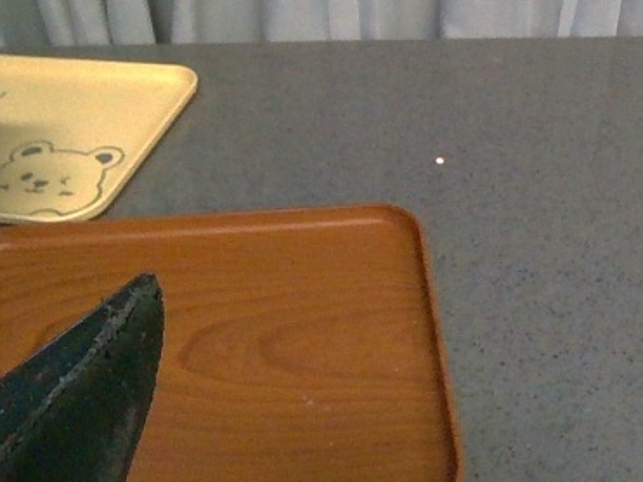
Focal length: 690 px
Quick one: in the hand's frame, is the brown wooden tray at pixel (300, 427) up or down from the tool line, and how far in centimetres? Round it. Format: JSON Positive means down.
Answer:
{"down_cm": 23}
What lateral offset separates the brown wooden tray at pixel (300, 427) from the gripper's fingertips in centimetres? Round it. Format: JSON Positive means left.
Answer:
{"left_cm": 5}
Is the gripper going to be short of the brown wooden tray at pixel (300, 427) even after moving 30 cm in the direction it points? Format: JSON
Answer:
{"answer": false}
